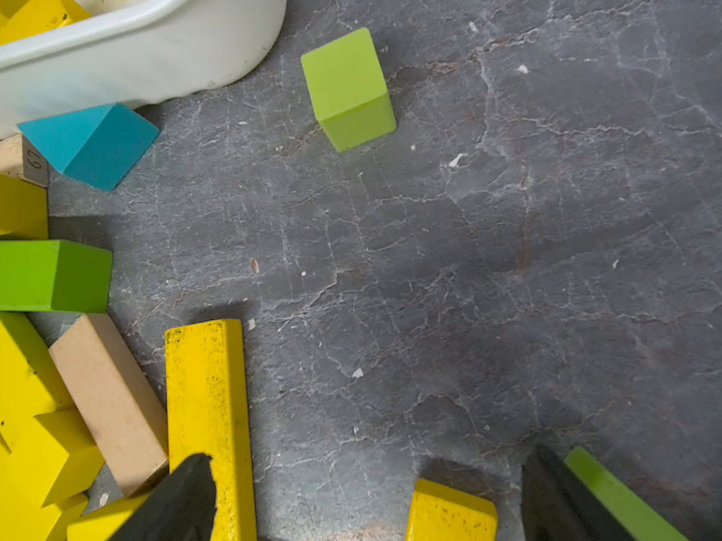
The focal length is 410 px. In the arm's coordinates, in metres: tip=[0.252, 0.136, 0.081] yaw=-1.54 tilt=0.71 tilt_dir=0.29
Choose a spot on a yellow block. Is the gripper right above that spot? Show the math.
Yellow block: at (204, 349)
Where the gripper would land: (403, 429)
Error right in the picture ≈ -0.082 m
Error up in the picture ≈ 0.029 m
Picture right, in the arm's axes = (cos(yaw), sin(yaw)) = (cos(-1.54), sin(-1.54)) = (0.031, -1.000)
Picture up, in the arm's axes = (-sin(yaw), cos(yaw)) = (1.000, 0.031)
Move = error right × picture right + error up × picture up = -0.082 × (0.031, -1.000) + 0.029 × (1.000, 0.031) = (0.026, 0.083) m
Target = tip + move = (0.252, 0.136) + (0.026, 0.083) = (0.278, 0.219) m
Distance to move = √(0.026² + 0.083²) = 0.087 m
Lined up (within 0.02 m)? 0.087 ≥ 0.02, so no
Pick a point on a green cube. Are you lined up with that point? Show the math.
Green cube: at (342, 68)
Where the gripper would land: (403, 429)
Error right in the picture ≈ -0.019 m
Error up in the picture ≈ 0.132 m
Picture right, in the arm's axes = (cos(yaw), sin(yaw)) = (cos(-1.54), sin(-1.54)) = (0.031, -1.000)
Picture up, in the arm's axes = (-sin(yaw), cos(yaw)) = (1.000, 0.031)
Move = error right × picture right + error up × picture up = -0.019 × (0.031, -1.000) + 0.132 × (1.000, 0.031) = (0.131, 0.023) m
Target = tip + move = (0.252, 0.136) + (0.131, 0.023) = (0.383, 0.159) m
Distance to move = √(0.131² + 0.023²) = 0.133 m
Lined up (within 0.02 m)? 0.133 ≥ 0.02, so no
